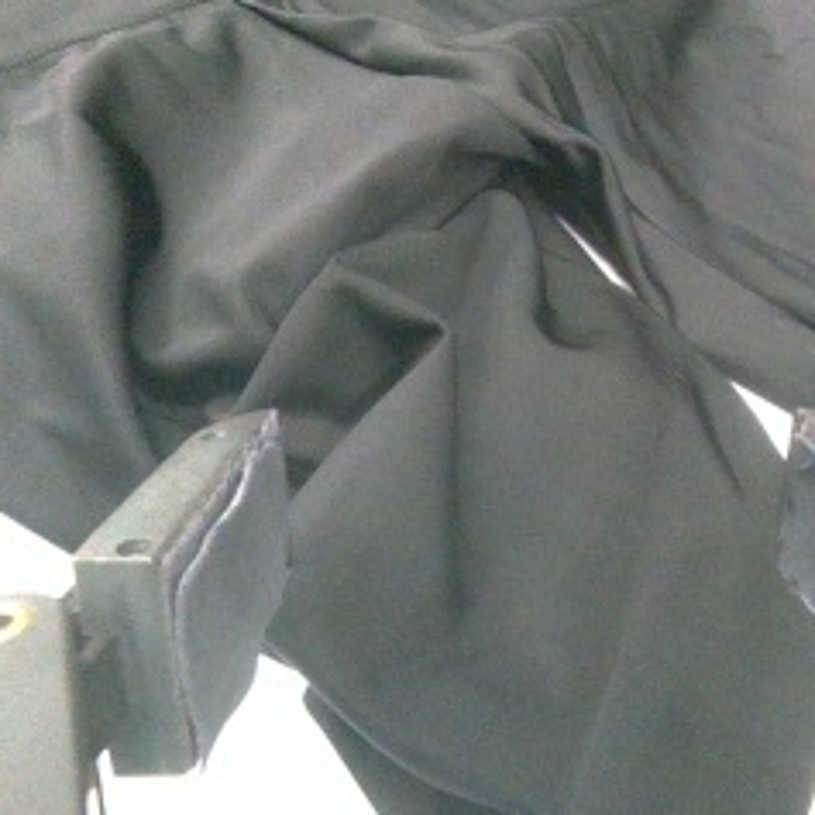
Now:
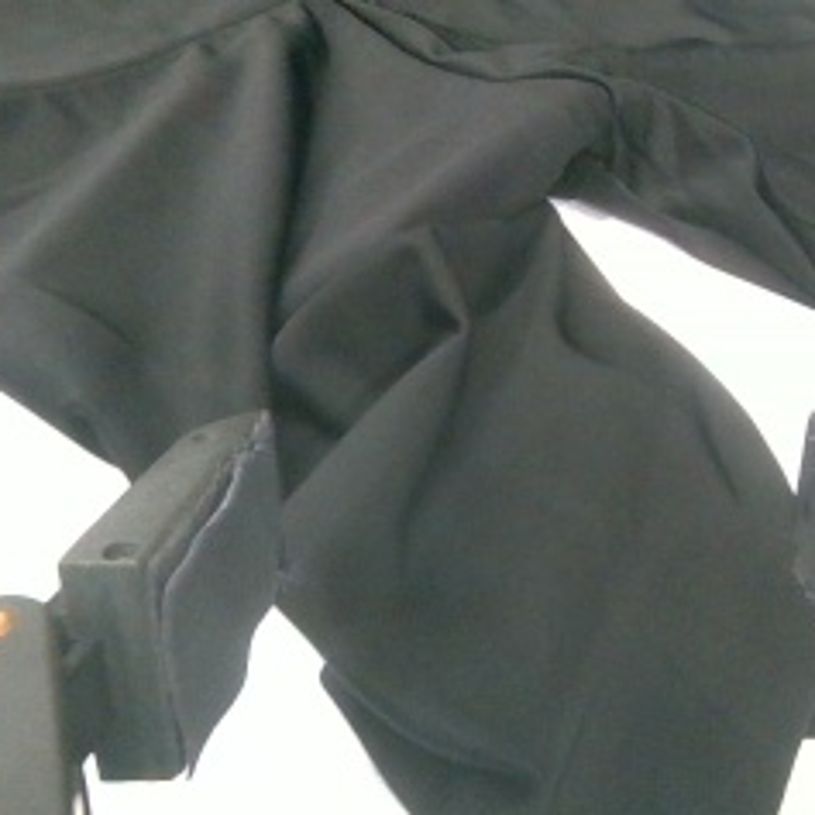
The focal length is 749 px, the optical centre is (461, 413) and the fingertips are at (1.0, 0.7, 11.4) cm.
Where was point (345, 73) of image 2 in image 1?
[255, 79]
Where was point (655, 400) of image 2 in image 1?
[651, 393]
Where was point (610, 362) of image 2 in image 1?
[596, 363]
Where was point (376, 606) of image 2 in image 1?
[368, 617]
